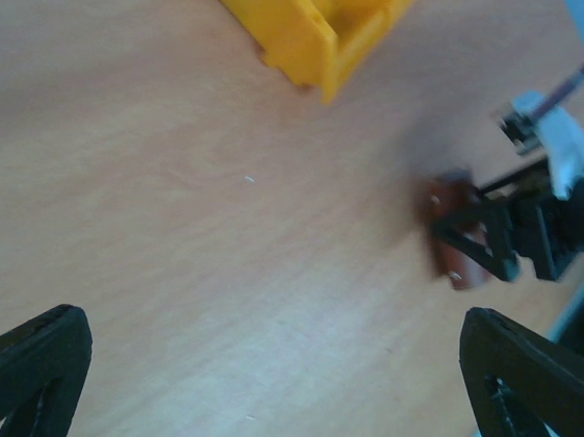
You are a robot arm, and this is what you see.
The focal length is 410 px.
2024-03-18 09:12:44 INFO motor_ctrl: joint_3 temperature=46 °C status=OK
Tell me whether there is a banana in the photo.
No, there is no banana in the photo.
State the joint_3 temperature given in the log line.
The joint_3 temperature is 46 °C.
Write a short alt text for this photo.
Robot grippers over a wooden surface
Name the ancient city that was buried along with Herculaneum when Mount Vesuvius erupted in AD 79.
The city was Pompeii.
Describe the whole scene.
A camera looks down on a light wood-coloured surface, with two dark gripper fingers at the lower left and lower right. Part of a yellow plastic object shows at the top. On the right, a blurry black gripper with light blue parts is at a reddish-brown object.
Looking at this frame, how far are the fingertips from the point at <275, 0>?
254mm
